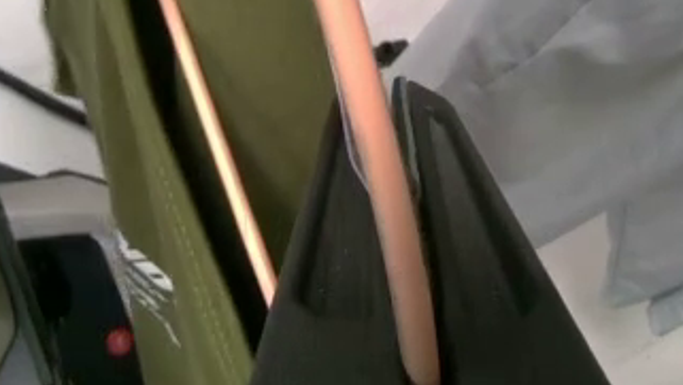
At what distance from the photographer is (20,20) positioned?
3.703ft

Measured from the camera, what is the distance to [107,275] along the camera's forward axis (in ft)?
2.63

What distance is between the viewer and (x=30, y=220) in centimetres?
80.0

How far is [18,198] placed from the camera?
2.667 feet

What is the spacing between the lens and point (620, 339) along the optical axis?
123.9 centimetres

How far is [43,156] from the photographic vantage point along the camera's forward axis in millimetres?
1074

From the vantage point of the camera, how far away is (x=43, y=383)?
1.117 feet

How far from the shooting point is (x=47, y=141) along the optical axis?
108.3 centimetres
